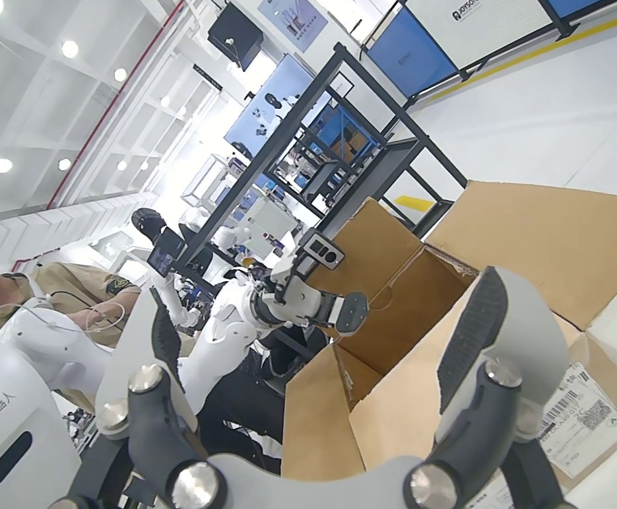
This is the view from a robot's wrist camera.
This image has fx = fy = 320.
Which is at less depth: the surface at (x=360, y=391) or the surface at (x=560, y=142)?
=> surface at (x=360, y=391)
Roughly how far is the surface at (x=377, y=256) from the surface at (x=396, y=323) in the actual scene in m? Just the number.
=> 0.124
Nearer to camera: the surface at (x=377, y=256), or the surface at (x=575, y=17)?
=> surface at (x=377, y=256)
What's the range from the camera to the surface at (x=346, y=340) in m? Just the number.
=> 0.543
So how far away from us is the surface at (x=522, y=359) in this picture in m? Just the number.
=> 0.072
Tell me how far into the scene the surface at (x=396, y=323) sits, measured from the camera. (in m) Just the number.
=> 0.537
How far off is the surface at (x=346, y=340) from the surface at (x=360, y=391) in m? Just the number.
=> 0.108
